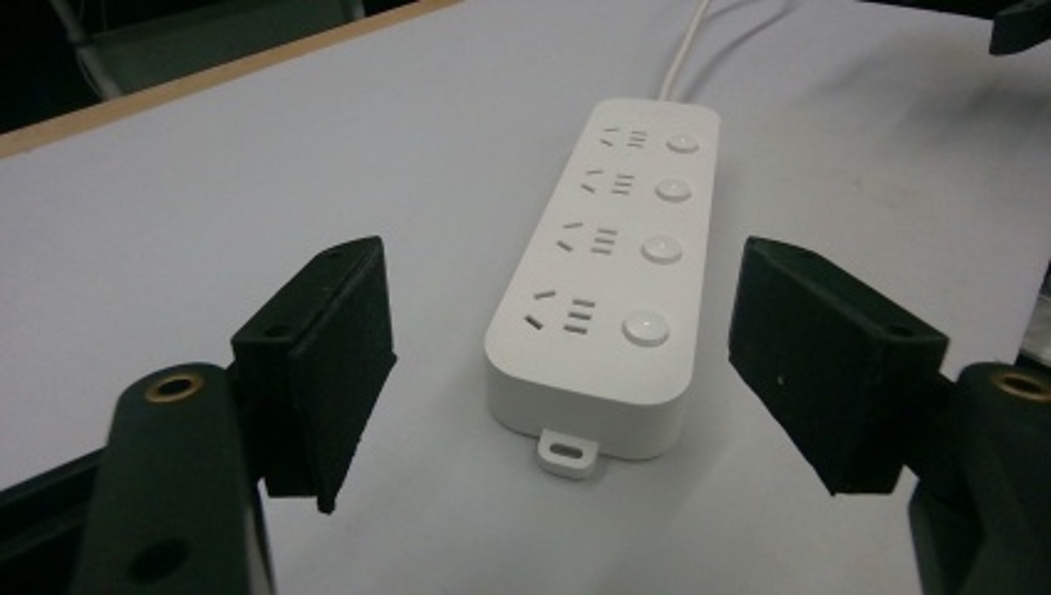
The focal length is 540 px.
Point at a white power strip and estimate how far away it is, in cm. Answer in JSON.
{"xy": [593, 328], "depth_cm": 17.9}
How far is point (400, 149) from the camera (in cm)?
33.7
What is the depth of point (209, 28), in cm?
148.3
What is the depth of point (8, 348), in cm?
22.8
